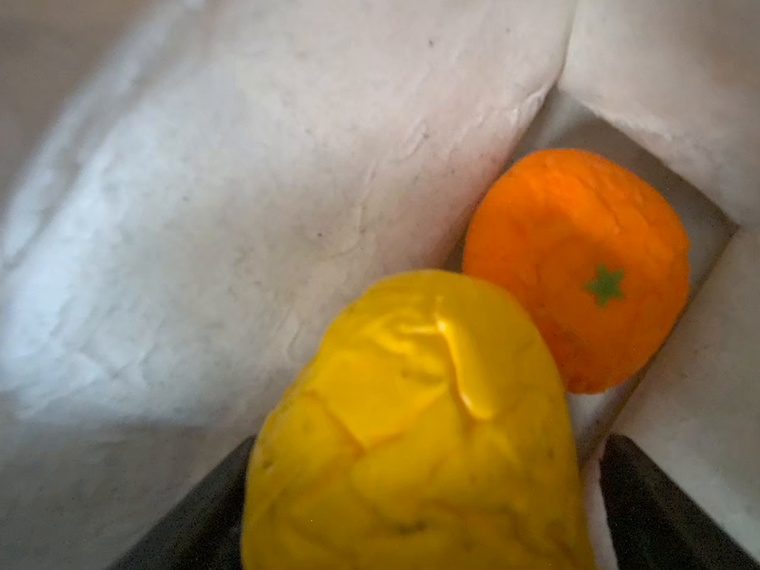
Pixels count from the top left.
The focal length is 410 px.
Operator: one word, left or right: which side of the orange seen at [576, 236] is the yellow fruit seen at [414, 471] on in the picture?
Robot: Left
Operator: Which way, closer to the camera or farther from it, must the yellow fruit seen at [414, 471] be carried to arrive at the orange seen at [576, 236]?
Robot: Farther
Operator: Image question: is the yellow fruit seen at [414, 471] up or down from the orange seen at [576, 236]?
Robot: Down
